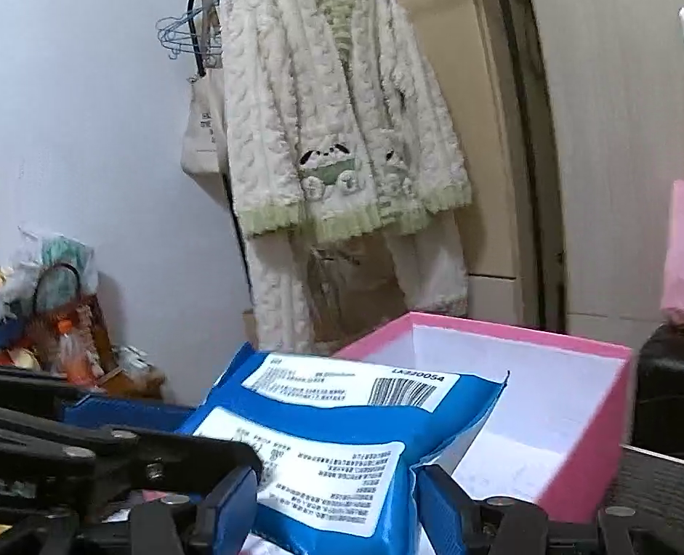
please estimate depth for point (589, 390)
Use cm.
38.5 centimetres

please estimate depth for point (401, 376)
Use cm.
17.7 centimetres

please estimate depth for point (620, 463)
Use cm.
39.2 centimetres

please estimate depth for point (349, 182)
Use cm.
108.7 centimetres

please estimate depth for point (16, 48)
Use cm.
118.2 centimetres

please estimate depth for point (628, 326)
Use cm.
104.8 centimetres

